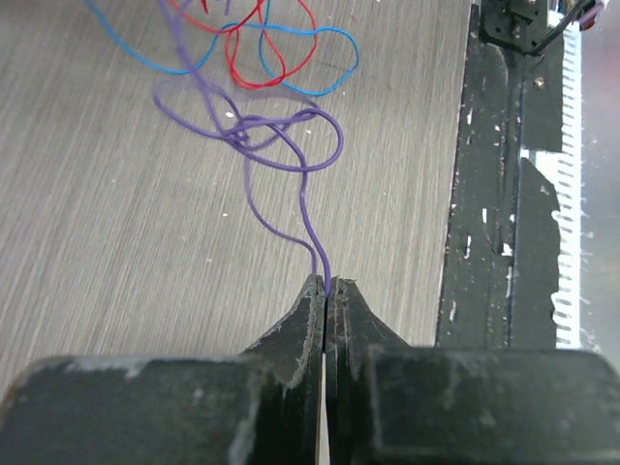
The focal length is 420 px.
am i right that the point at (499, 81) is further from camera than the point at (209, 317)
yep
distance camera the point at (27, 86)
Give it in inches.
12.0
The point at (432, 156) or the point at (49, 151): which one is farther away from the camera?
point at (432, 156)
